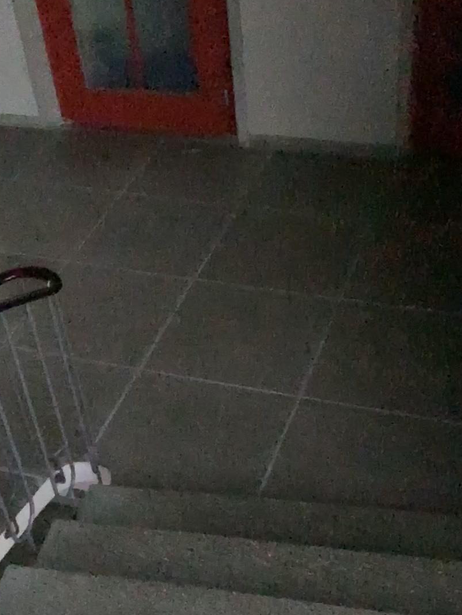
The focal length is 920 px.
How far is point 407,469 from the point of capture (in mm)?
3353

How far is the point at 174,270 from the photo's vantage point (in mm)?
4504

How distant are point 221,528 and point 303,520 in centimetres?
28

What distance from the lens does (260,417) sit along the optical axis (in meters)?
3.67

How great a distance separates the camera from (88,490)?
10.9ft

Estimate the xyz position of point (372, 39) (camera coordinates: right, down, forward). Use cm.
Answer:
(73, -138, 481)

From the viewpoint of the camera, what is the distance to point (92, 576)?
8.80ft

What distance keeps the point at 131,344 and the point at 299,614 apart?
1890 mm

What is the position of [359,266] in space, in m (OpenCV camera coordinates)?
(0.62, -0.19, 4.42)

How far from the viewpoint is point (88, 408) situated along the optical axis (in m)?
3.76

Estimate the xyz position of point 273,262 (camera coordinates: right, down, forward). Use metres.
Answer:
(0.21, -0.22, 4.50)

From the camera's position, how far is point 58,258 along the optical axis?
4661 millimetres

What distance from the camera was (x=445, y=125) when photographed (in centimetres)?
503

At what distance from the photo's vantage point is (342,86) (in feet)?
16.4
